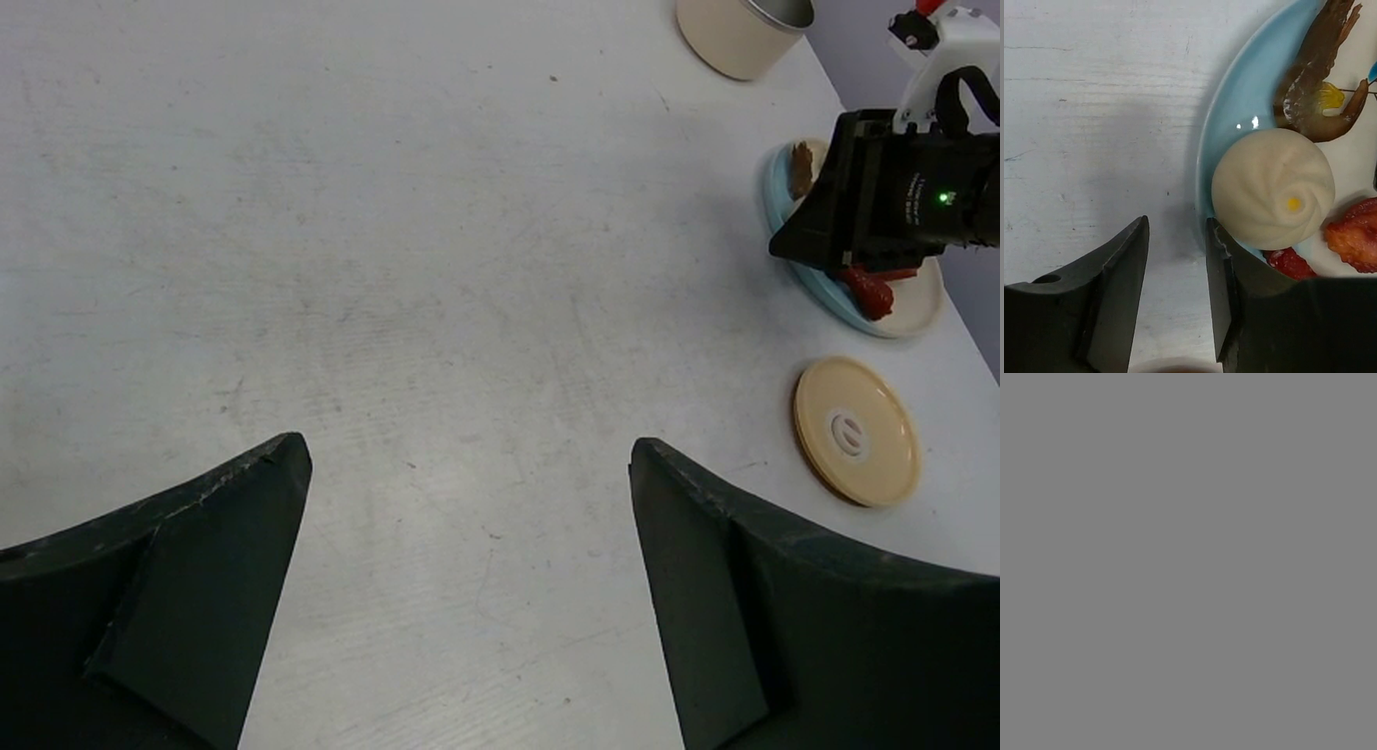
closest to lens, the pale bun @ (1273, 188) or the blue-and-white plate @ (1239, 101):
the pale bun
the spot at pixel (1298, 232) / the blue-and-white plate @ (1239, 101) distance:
6.9 centimetres
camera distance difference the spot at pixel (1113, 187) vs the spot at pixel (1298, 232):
2.2 centimetres
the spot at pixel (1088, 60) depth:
14.4 centimetres
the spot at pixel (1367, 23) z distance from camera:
16.4 centimetres
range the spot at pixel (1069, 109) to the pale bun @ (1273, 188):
10.2 centimetres
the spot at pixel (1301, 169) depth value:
13.0 centimetres
